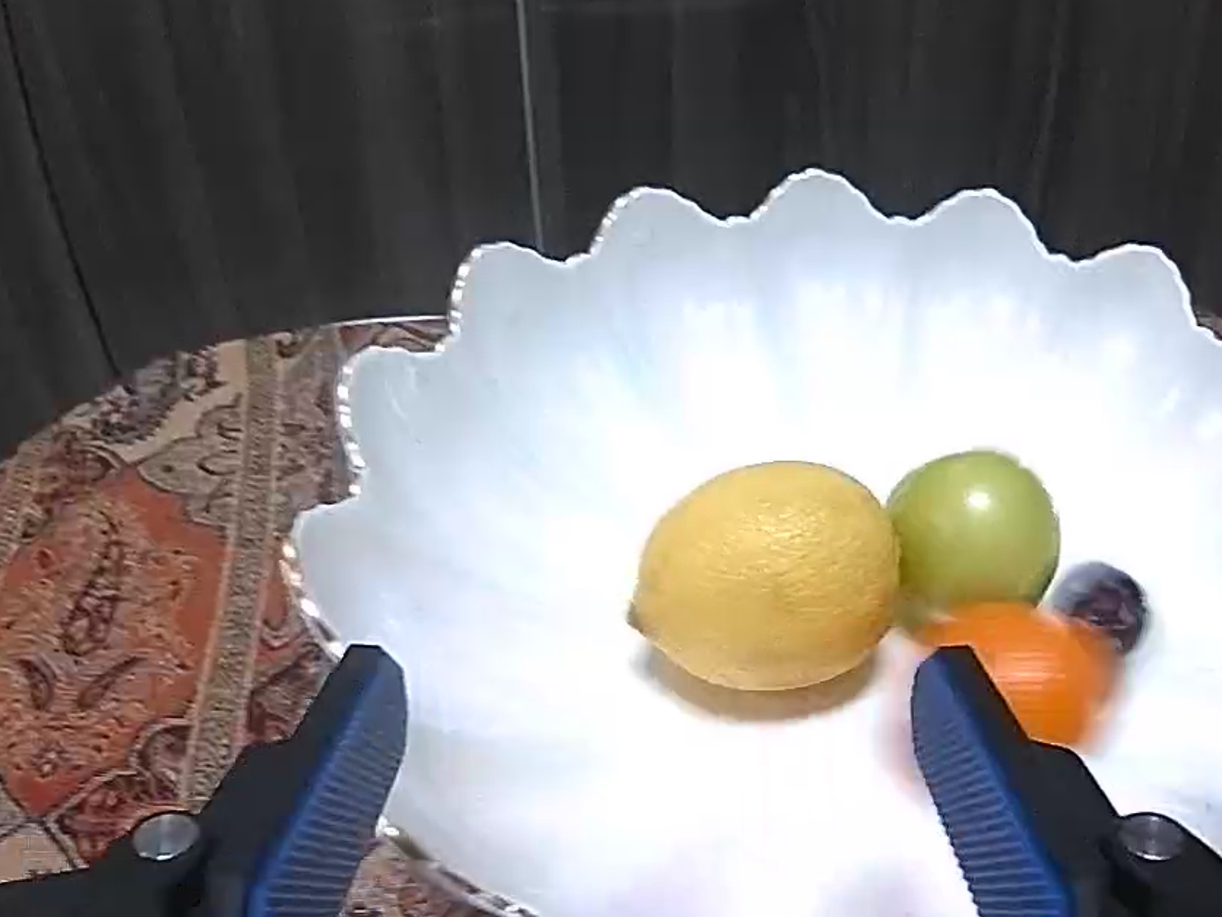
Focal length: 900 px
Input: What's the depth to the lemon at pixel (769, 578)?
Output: 7.4 in, roughly.
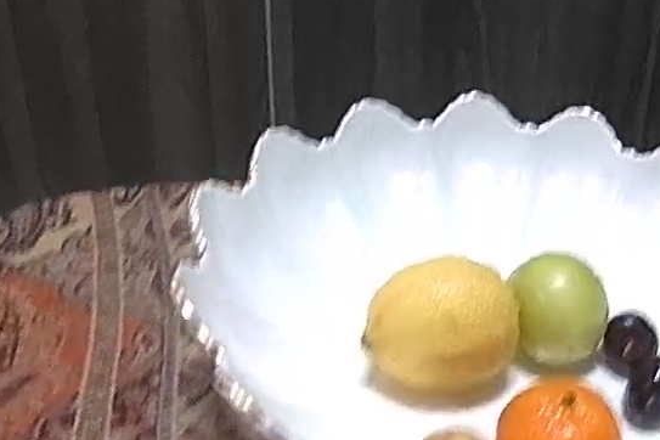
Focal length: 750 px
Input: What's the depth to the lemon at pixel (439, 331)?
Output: 10.8 in, roughly.
